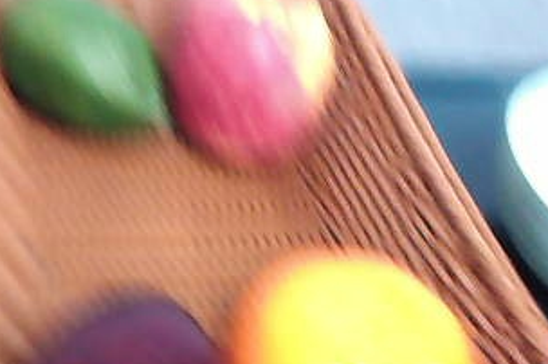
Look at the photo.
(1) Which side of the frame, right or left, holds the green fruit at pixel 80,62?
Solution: left
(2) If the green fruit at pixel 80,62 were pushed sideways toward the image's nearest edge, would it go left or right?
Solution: left
